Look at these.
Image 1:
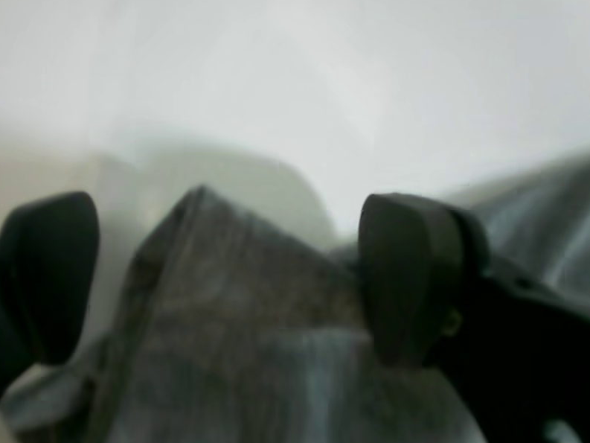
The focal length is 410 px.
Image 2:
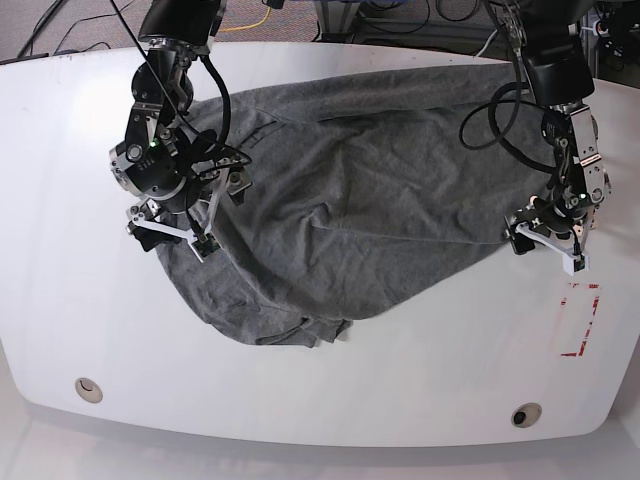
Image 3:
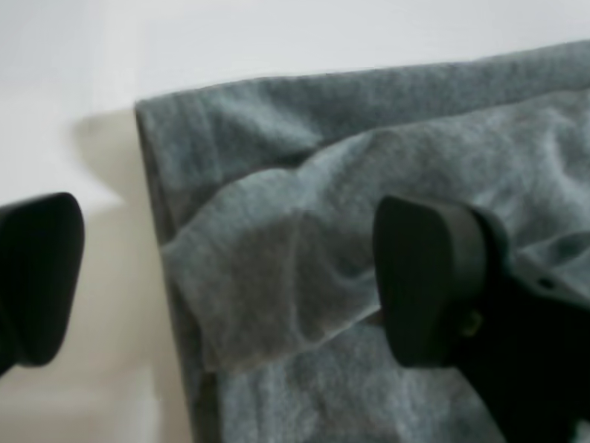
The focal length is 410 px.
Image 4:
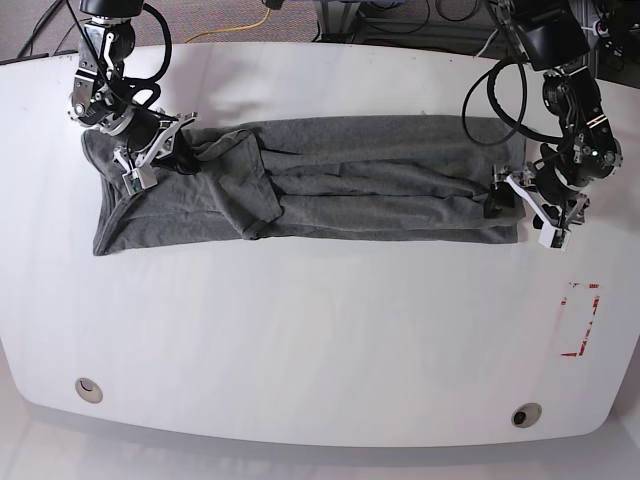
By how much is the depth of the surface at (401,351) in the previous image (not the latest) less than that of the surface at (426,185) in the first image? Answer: 54 millimeters.
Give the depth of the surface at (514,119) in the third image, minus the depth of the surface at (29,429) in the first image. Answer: 64 millimeters.
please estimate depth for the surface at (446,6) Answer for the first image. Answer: 144 millimeters.
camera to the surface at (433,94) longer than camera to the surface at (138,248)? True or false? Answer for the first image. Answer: True.
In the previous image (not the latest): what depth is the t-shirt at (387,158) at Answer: 123 millimeters.
